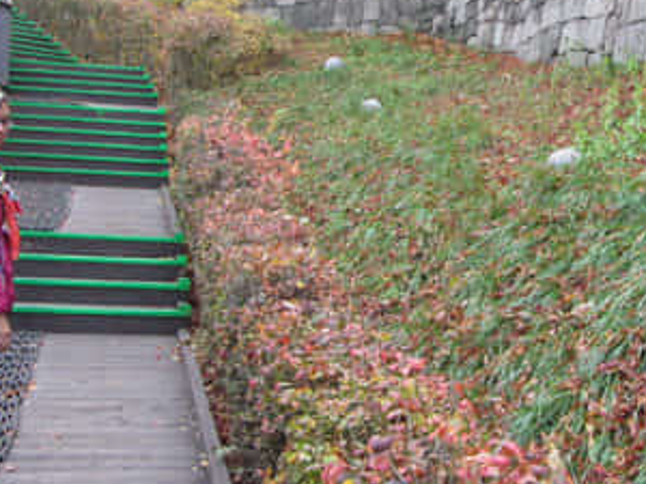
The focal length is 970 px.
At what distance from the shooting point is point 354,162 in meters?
7.73

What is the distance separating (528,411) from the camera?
3.62 m

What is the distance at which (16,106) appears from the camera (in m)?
10.6

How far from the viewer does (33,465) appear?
14.6 feet

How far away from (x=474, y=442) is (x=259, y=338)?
5.21 feet

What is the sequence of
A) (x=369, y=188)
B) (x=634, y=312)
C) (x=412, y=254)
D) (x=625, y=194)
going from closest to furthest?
1. (x=634, y=312)
2. (x=625, y=194)
3. (x=412, y=254)
4. (x=369, y=188)

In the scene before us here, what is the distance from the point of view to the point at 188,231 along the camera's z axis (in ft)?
24.4

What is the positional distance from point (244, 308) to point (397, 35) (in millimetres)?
9649

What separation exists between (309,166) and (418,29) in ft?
20.2

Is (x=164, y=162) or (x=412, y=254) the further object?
(x=164, y=162)

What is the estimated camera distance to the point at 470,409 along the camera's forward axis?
3355mm

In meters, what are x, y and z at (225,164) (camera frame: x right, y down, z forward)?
(-0.80, -0.64, 8.01)

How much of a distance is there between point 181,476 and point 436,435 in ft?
6.41

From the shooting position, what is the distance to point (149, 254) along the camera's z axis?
7460 millimetres

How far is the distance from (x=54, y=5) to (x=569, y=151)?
12056 millimetres

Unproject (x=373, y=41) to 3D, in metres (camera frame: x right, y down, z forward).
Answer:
(0.72, -2.85, 13.65)

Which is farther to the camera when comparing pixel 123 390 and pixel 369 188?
pixel 369 188

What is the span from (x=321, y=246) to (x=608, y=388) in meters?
2.95

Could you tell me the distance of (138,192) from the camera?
30.2ft

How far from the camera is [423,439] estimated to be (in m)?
2.94

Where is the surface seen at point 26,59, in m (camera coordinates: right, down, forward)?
(-3.97, -2.47, 13.16)

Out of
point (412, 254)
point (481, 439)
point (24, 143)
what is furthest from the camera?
point (24, 143)

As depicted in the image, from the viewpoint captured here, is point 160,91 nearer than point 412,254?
No
